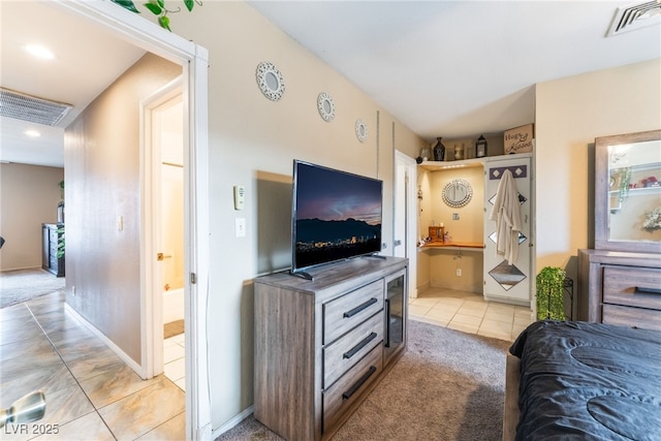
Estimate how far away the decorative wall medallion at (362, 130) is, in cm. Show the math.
Opposite edges: (360, 119), (361, 142)
Actual size ≈ 24.3 cm
Size in pixels = √((361 - 360)² + (142 - 119)²) = 23 px
Focal length ≈ 280 px
Depth = focal length · actual size / size in pixels = 280 · 24.3 / 23 = 295.8 cm
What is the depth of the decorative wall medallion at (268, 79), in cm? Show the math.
Opposite edges: (260, 62), (278, 100)
Actual size ≈ 28.4 cm
Size in pixels = √((278 - 260)² + (100 - 62)²) = 42 px
Depth = focal length · actual size / size in pixels = 280 · 28.4 / 42 = 189.3 cm
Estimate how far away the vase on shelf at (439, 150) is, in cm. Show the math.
Opposite edges: (439, 137), (439, 161)
Actual size ≈ 39.2 cm
Size in pixels = 161 - 137 = 24 px
Depth = focal length · actual size / size in pixels = 280 · 39.2 / 24 = 457.3 cm
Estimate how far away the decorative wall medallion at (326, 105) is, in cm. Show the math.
Opposite edges: (323, 91), (328, 122)
Actual size ≈ 26.6 cm
Size in pixels = √((328 - 323)² + (122 - 91)²) = 31 px
Depth = focal length · actual size / size in pixels = 280 · 26.6 / 31 = 240.3 cm
